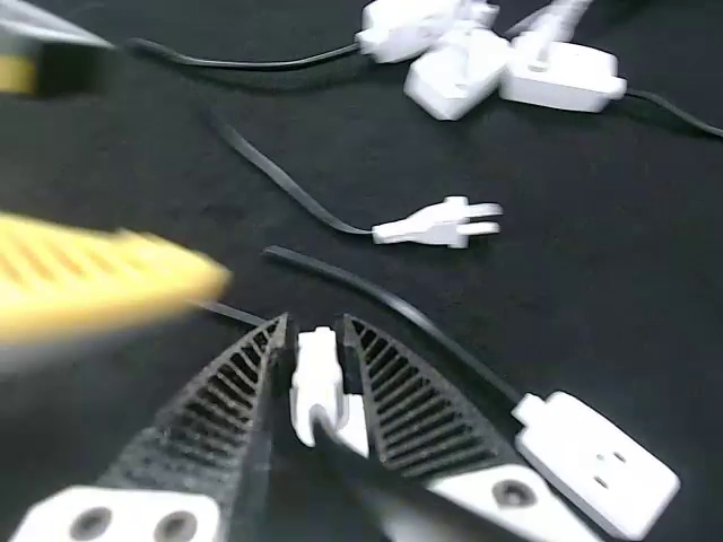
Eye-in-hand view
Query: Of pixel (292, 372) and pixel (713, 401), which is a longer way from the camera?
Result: pixel (713, 401)
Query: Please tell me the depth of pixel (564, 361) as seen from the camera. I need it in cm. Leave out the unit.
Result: 22.0
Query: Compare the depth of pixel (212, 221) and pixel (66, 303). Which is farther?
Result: pixel (212, 221)
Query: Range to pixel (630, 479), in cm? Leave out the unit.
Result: 18.1
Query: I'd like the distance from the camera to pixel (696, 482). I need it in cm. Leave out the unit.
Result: 20.2
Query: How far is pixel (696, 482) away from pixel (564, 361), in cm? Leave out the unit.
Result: 6.6
